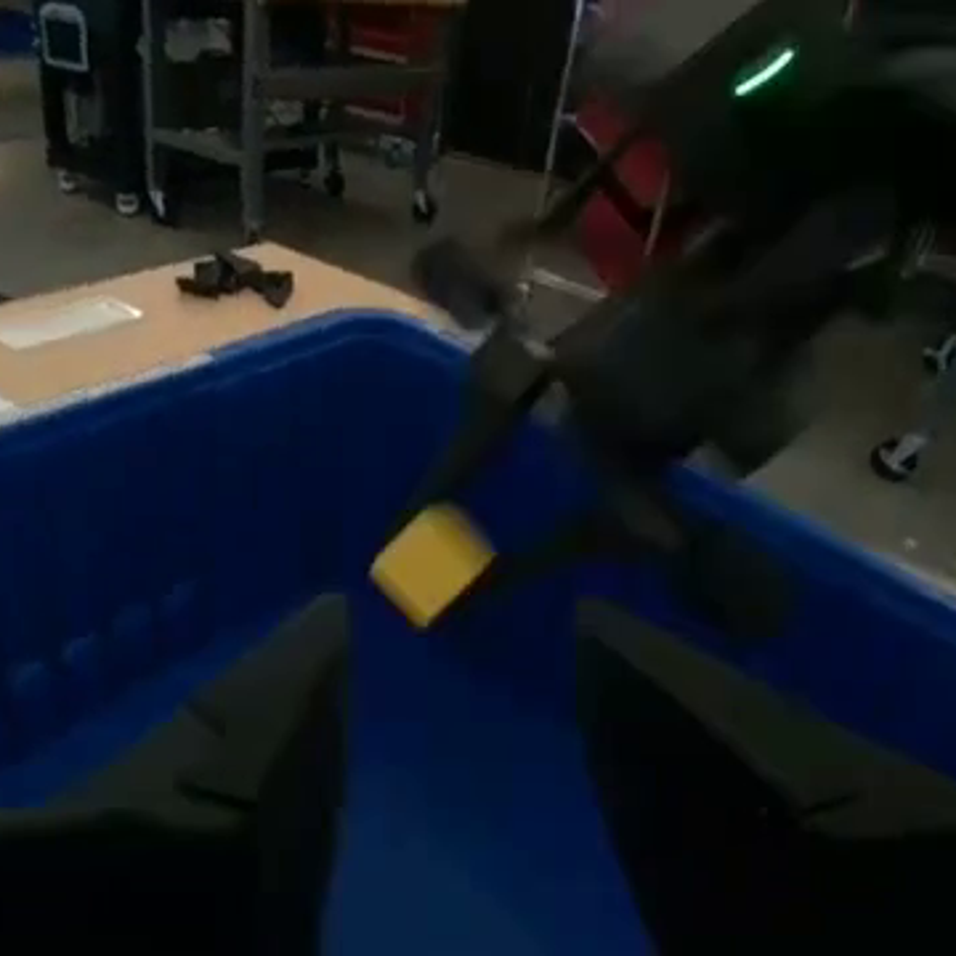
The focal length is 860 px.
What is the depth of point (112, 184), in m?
3.599
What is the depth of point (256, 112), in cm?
313.9
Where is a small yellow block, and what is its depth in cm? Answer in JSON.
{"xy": [434, 556], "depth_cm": 32.5}
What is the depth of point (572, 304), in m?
2.903
